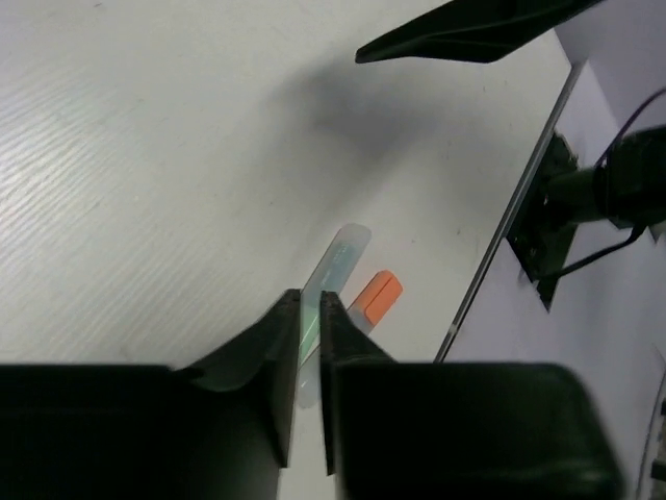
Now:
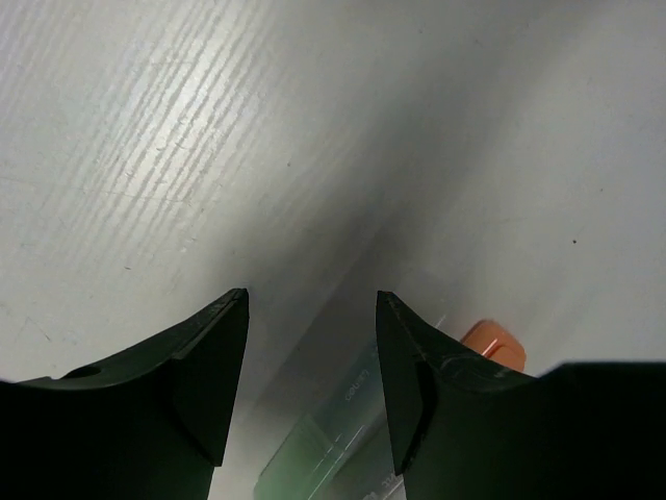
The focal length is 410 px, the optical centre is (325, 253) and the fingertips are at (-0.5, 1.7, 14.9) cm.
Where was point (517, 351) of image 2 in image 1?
[399, 284]
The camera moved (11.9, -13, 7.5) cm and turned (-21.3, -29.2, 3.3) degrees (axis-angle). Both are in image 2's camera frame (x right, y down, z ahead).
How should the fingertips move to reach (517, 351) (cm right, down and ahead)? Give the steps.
In image 1: (399, 284)
Lens distortion: small
Corrected for the turn = (399, 284) rotated by (21.3, 29.2, -3.3) degrees = (674, 97)
Parallax in y = 97 - 351 = -254 px
Pixels from centre = 97 - 253 = -156 px
Depth = (focal length * move down - pixels from centre * move ahead) / parallax = (410 * (-13) - (-156) * 7.5) / (-254) = (-5330 - (-1170)) / (-254) = -4160 / (-254) = 16.4 cm
Right of the camera = (x - centre x) * depth / focal length = (517 - 325) * 16.4 / 410 = 7.7 cm
Down from the camera = (y - centre y) * depth / focal length = (351 - 253) * 16.4 / 410 = 3.9 cm
Offset = (right, down, depth) - fingertips = (7.7, 3.9, 16.4) - (-0.5, 1.7, 14.9) = (8.2, 2.2, 1.5) cm
Between the fingers? no
